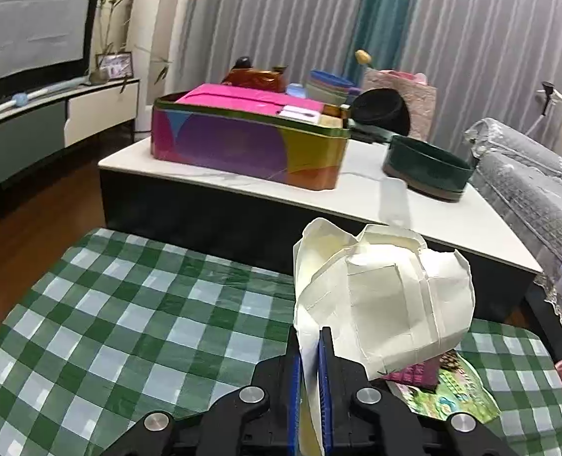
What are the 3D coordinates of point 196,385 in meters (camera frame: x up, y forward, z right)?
(-0.128, 0.224, -0.074)

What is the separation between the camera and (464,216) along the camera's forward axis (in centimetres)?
38.0

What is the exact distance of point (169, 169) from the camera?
341 mm

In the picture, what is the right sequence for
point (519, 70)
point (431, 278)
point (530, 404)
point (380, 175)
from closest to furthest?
point (431, 278) < point (530, 404) < point (380, 175) < point (519, 70)

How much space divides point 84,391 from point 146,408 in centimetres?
6.1

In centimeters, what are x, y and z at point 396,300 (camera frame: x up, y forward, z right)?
(-4.0, 15.7, 6.4)

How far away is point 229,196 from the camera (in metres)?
0.33

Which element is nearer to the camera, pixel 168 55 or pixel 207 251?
pixel 207 251

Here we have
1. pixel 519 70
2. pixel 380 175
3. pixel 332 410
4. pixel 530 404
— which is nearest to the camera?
pixel 332 410

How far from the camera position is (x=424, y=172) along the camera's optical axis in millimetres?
403

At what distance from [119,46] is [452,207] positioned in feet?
6.47

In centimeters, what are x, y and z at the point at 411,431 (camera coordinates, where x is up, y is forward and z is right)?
(-4.7, 5.5, 3.0)

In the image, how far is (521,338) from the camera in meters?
0.31

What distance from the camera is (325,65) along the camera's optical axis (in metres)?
1.84

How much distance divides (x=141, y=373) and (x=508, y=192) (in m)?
1.45

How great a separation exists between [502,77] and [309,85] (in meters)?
1.84

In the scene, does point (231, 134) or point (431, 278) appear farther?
point (231, 134)

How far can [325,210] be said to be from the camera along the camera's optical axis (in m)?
0.31

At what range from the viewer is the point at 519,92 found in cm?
158.5

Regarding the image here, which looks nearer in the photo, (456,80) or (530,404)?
(530,404)

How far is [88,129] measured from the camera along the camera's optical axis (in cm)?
121.7

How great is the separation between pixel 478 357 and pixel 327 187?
275 millimetres

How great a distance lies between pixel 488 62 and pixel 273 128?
2.18 meters
